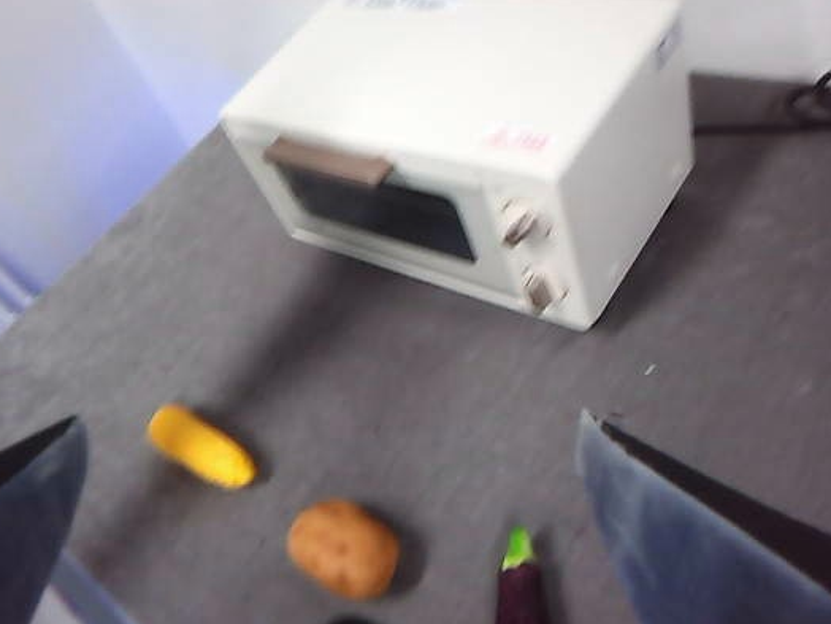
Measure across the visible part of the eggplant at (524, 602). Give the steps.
Actual size ~ 3.3 cm
Opposite edges: (497, 602), (546, 602)
Size in pixels = 546 - 497 = 49 px
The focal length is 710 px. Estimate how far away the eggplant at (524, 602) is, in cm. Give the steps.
Distance = focal length * actual size / size in pixels = 710 * 3.3 / 49 = 47.8 cm
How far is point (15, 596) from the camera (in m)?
0.104
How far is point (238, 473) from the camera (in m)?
0.632
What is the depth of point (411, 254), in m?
0.688
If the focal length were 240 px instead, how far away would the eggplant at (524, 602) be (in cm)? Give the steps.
Distance = focal length * actual size / size in pixels = 240 * 3.3 / 49 = 16.2 cm
